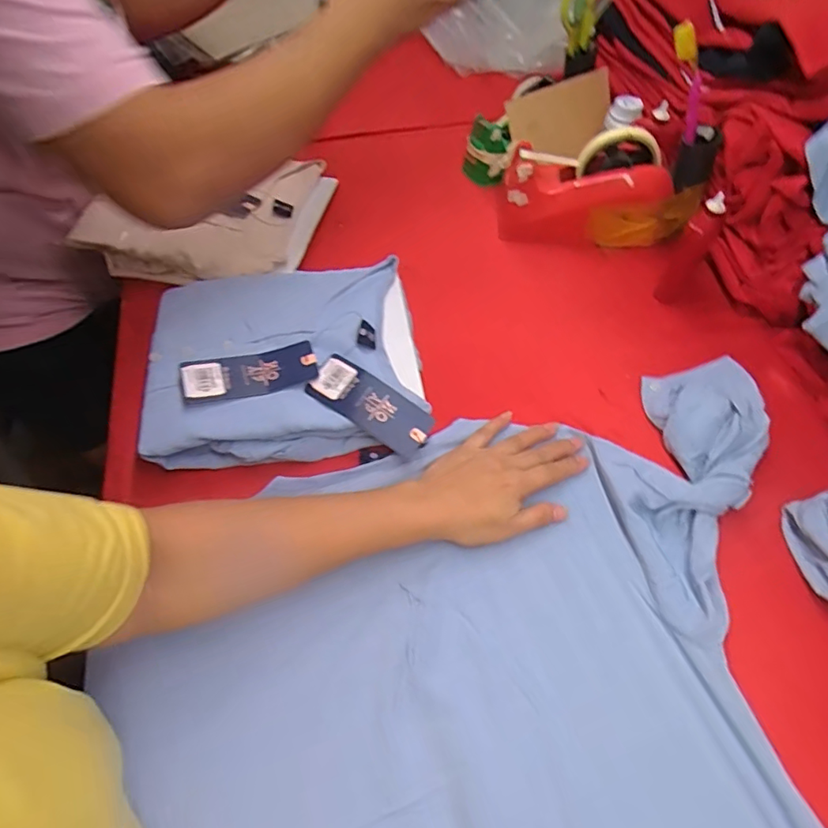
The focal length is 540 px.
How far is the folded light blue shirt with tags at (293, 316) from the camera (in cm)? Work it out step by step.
Endpoints: (142, 401), (421, 366)
Real span ≈ 27.5 cm
Span in pixels = √((421 − 142)² + (401 − 366)²) = 281 px
Depth = focal length × real span / span in pixels = 540 × 27.5 / 281 = 52.8 cm
